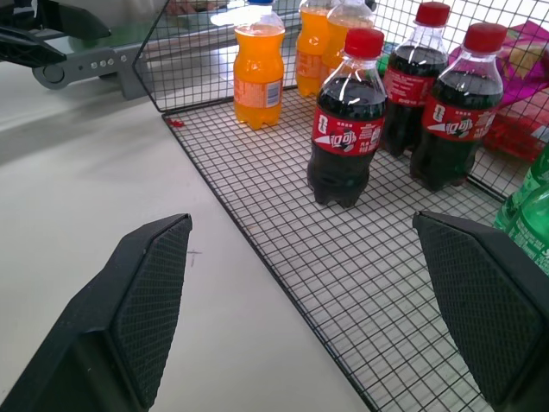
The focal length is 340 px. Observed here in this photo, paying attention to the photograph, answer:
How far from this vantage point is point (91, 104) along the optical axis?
18.64 inches

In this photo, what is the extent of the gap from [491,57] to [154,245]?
0.33 meters

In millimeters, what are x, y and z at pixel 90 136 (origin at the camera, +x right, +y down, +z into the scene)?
(-227, -86, 416)

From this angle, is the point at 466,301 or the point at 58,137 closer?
the point at 466,301

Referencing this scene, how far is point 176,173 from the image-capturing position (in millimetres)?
370

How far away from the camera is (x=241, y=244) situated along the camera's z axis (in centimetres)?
29.9

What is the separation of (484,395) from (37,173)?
41.9 centimetres

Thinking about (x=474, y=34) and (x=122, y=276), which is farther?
(x=474, y=34)

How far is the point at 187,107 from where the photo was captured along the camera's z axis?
18.86 inches

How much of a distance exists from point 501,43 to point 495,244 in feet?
0.95

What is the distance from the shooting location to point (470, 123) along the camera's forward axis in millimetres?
312

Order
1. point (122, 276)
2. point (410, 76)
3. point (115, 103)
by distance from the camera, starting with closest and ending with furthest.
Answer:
1. point (122, 276)
2. point (410, 76)
3. point (115, 103)

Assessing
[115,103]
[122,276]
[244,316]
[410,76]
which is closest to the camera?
[122,276]

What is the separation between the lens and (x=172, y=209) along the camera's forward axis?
0.33 metres

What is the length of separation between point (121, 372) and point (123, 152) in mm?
376

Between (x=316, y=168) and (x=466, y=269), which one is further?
(x=316, y=168)

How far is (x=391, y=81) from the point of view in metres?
0.35

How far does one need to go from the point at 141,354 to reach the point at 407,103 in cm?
36.3

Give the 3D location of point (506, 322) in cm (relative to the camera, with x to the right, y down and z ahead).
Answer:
(4.4, 2.2, 6.5)

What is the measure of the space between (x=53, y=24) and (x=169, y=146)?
0.19 m

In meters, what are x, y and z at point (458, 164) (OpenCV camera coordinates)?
(0.186, -0.042, 0.344)

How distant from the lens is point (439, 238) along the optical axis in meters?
0.09

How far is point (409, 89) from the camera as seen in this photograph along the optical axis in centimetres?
34.9
